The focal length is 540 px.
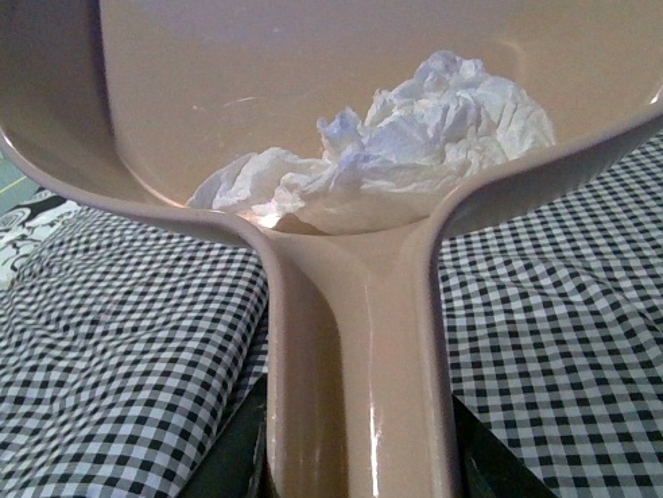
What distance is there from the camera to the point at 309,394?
8.7cm

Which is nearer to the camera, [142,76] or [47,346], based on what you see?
[142,76]

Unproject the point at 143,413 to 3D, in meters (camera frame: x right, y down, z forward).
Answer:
(-0.172, 0.150, 0.473)

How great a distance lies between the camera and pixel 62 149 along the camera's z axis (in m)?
0.171

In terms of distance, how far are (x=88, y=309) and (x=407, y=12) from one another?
23.80 inches

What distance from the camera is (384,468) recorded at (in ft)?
0.273

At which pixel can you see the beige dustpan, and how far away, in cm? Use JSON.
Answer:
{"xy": [274, 41], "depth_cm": 21.2}

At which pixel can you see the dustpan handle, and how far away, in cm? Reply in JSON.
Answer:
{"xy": [361, 352], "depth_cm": 9.6}

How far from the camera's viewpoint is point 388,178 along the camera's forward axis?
0.449ft

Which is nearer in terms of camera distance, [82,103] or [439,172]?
[439,172]

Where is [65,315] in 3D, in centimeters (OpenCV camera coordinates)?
(-34.4, 8.5, 67.0)

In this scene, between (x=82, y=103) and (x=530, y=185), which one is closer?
(x=530, y=185)

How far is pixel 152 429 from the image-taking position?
459mm

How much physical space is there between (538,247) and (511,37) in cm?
58.9

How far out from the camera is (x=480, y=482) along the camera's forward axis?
73 millimetres

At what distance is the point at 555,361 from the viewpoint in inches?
21.04

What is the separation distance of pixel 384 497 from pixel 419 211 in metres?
0.069

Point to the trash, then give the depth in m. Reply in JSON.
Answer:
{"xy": [402, 142], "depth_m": 0.144}

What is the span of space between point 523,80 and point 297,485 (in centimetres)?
14.8

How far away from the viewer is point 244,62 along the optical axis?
213 millimetres
